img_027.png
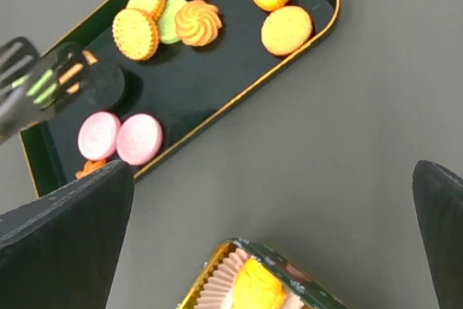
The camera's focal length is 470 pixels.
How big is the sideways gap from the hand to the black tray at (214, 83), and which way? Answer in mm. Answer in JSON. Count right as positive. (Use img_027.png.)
{"right_mm": -55}
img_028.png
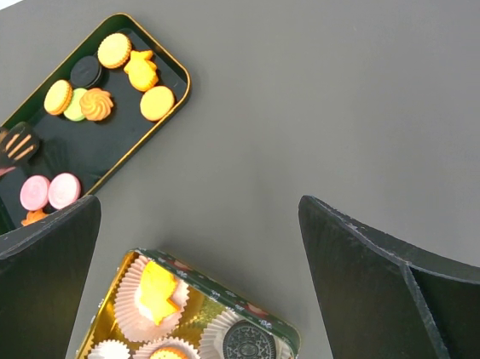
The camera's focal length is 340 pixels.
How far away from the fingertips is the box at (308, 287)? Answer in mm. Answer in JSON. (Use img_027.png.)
{"value_mm": 173}
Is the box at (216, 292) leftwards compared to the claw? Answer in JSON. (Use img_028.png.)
{"value": false}
